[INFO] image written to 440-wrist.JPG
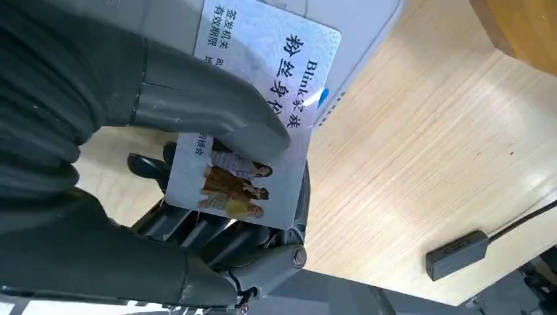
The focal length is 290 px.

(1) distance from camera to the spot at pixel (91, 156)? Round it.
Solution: approximately 0.17 m
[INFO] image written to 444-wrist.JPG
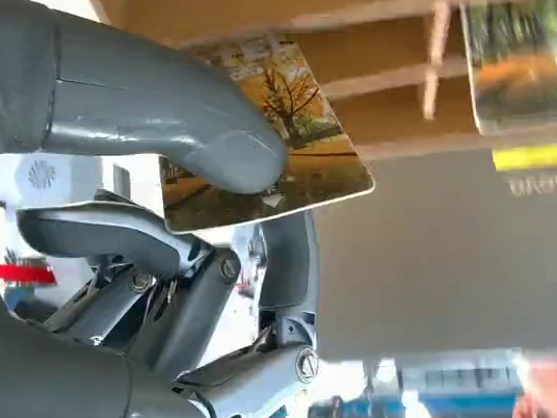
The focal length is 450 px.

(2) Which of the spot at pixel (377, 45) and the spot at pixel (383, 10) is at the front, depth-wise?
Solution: the spot at pixel (383, 10)
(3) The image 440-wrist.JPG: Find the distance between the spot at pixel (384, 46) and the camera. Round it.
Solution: approximately 0.16 m
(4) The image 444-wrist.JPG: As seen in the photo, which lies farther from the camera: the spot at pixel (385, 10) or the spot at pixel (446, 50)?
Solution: the spot at pixel (446, 50)
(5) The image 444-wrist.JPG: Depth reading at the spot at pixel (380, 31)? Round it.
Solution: approximately 0.17 m
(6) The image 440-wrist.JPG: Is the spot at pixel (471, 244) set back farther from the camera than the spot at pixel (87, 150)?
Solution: yep
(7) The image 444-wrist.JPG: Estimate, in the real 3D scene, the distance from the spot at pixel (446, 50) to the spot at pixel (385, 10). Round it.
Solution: approximately 0.04 m
